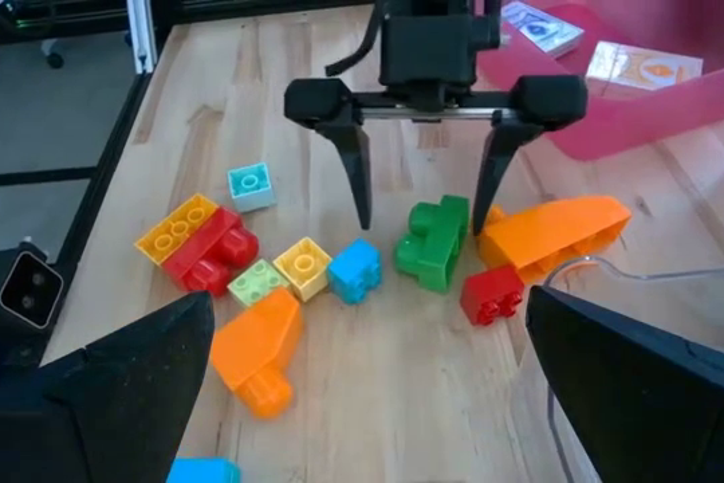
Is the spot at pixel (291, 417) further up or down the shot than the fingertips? Down.
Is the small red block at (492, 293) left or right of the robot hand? right
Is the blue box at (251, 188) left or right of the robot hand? left
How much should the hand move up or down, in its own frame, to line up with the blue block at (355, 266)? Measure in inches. 2.4 down
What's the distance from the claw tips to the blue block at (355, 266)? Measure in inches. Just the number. 7.0
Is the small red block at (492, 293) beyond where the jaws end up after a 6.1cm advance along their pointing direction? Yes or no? Yes.
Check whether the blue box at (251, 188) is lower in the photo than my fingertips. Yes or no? No.
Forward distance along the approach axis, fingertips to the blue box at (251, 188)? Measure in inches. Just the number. 9.8
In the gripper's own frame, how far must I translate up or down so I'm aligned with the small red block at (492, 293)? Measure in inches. 2.7 down
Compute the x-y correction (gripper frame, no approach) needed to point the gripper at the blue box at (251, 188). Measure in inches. 3.2 left and 1.2 down
